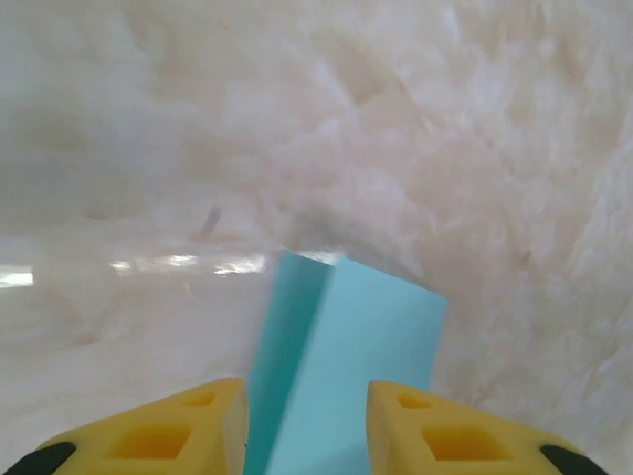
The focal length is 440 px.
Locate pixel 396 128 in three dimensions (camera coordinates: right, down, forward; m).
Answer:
(0.038, -0.053, 0.213)

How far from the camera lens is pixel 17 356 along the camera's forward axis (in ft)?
0.459

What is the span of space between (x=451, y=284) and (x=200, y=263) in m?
0.134

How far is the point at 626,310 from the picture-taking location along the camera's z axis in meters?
0.316

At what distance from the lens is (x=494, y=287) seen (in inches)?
9.79

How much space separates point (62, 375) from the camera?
0.146m

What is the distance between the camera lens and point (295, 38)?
186mm

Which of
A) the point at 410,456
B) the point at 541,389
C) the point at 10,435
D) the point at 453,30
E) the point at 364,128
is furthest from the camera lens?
the point at 541,389

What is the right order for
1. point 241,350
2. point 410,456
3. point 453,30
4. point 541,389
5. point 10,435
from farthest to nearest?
point 541,389 → point 453,30 → point 241,350 → point 10,435 → point 410,456

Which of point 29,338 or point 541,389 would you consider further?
point 541,389

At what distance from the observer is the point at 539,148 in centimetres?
26.5

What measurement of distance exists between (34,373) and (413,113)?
0.195 meters

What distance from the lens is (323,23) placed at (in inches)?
7.57

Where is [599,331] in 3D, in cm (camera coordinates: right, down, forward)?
(19.3, 6.5, 29.9)

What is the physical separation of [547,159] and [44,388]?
283mm

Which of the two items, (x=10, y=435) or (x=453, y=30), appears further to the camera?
(x=453, y=30)

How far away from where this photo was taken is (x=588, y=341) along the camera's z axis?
294mm

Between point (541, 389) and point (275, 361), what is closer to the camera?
point (275, 361)

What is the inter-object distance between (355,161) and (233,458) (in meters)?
0.148

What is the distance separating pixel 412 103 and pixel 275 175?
0.275 feet

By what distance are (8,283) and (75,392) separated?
44 mm

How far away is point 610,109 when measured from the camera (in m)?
0.300

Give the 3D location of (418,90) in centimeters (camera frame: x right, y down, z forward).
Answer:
(5.1, -7.4, 21.9)
